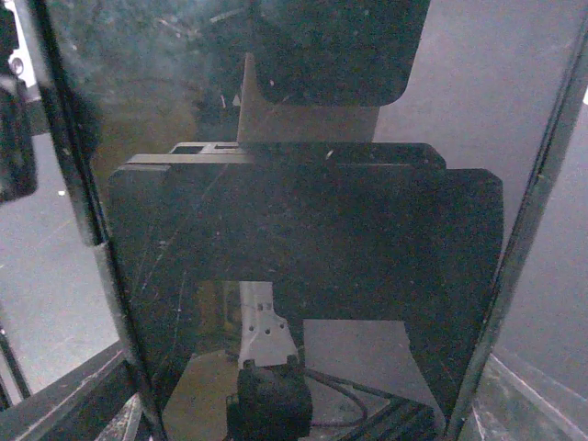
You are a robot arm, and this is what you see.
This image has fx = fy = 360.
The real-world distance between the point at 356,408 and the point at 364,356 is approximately 1.9 centimeters.
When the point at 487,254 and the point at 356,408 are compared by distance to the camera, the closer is the point at 487,254.
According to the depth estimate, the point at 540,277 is 35.6 centimeters from the camera.
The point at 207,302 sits 8.1 centimeters from the camera.
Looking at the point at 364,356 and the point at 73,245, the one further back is the point at 73,245.
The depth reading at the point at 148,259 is 7.5 centimeters.
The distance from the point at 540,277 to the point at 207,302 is 38.6 centimeters.
